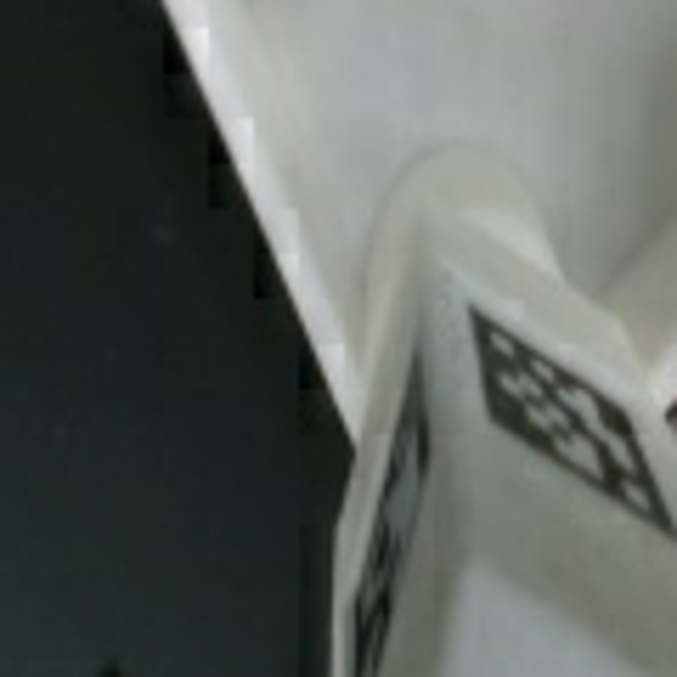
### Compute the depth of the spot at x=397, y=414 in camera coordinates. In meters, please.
~0.103 m

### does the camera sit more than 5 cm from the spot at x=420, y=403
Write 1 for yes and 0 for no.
1

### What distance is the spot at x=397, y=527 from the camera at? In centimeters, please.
~8.9 cm

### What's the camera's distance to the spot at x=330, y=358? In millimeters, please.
~129 mm

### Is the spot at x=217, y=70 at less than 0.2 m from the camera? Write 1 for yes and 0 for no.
1

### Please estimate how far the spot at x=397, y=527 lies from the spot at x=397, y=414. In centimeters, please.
~1.5 cm

